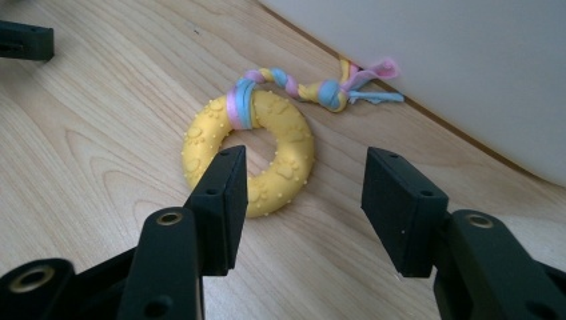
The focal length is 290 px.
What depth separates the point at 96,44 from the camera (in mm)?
213

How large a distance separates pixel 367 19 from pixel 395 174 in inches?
3.38

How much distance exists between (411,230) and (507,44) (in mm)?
76

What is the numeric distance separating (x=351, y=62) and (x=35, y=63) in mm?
229

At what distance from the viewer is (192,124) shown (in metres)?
0.153

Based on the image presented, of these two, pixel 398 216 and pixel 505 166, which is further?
pixel 505 166

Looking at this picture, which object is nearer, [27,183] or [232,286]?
[232,286]

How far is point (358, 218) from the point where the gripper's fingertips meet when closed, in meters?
0.048

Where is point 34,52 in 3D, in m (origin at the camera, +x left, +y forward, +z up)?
(0.171, 0.198, 0.074)

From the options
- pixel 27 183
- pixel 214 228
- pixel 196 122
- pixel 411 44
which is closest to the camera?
pixel 214 228

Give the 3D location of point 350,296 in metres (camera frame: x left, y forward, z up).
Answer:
(-0.031, 0.132, -0.063)

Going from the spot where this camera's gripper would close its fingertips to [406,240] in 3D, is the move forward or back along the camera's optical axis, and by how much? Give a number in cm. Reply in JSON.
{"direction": "back", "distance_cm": 3.5}

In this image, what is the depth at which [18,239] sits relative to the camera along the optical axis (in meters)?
0.164

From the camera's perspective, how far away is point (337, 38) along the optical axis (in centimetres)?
16.0

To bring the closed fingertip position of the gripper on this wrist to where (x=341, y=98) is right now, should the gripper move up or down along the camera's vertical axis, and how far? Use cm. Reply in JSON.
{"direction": "up", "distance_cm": 4.0}

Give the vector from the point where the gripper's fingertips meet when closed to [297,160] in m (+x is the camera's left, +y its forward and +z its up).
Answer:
(0.002, 0.026, 0.006)

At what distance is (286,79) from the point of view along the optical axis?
0.162m

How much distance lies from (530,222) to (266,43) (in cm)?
17.4

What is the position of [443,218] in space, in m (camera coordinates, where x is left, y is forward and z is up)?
(-0.041, 0.073, -0.015)

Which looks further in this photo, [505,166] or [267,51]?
[267,51]

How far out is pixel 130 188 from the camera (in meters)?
0.166

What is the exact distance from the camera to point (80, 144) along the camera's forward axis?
0.182 meters

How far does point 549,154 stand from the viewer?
0.389ft

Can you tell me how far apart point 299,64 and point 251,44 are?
0.037 metres

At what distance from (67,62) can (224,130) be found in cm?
14.8

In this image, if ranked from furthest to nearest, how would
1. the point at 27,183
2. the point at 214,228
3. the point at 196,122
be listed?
the point at 27,183
the point at 196,122
the point at 214,228

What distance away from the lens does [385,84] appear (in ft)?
0.537
